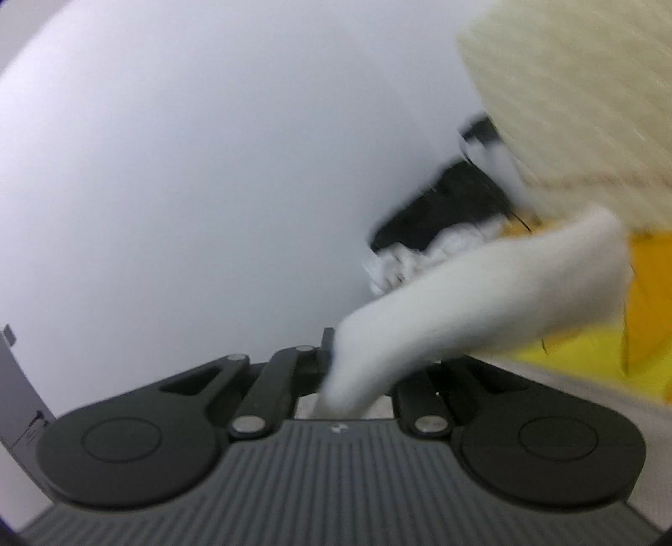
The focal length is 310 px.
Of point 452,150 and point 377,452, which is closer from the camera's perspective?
point 377,452

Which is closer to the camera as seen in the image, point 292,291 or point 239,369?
point 239,369

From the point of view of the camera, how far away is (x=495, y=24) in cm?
40.2

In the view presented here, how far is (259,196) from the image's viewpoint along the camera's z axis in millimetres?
1024

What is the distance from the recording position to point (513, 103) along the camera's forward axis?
0.50 metres

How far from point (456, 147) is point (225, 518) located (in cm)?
119.4

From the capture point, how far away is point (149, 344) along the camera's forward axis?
3.272ft

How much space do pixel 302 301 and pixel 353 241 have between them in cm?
28.1

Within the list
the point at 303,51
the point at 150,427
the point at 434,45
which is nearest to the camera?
the point at 150,427

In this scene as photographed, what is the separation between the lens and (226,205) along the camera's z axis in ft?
3.29

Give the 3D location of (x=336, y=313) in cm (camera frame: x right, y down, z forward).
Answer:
(-3.0, 16.7, 113.7)

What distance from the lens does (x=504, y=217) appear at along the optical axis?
84.8 centimetres

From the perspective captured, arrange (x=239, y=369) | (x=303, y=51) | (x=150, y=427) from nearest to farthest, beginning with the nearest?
(x=150, y=427) → (x=239, y=369) → (x=303, y=51)

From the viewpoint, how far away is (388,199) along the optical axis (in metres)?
1.12

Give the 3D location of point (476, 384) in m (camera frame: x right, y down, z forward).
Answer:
(0.035, 0.031, 0.073)

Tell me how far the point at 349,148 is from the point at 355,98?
8.01 inches

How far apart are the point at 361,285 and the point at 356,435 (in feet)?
3.59

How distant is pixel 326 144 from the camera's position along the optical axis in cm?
104.8

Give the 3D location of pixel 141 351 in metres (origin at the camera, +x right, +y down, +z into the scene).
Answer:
(-0.785, 0.323, 0.993)

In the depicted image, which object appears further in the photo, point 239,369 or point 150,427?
point 239,369

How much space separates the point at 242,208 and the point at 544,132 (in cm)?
91.7

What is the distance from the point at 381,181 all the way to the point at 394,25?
0.59 meters

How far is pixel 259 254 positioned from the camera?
3.450ft
